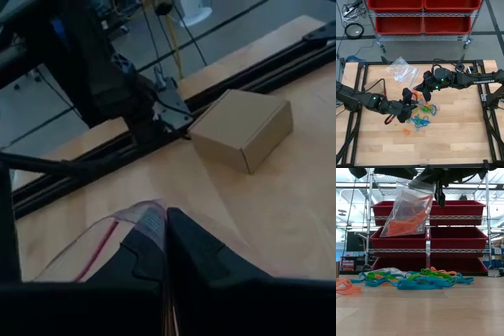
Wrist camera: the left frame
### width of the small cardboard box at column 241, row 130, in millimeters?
Something like 121 mm.

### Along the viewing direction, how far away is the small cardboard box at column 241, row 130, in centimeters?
That's 41.7 cm.

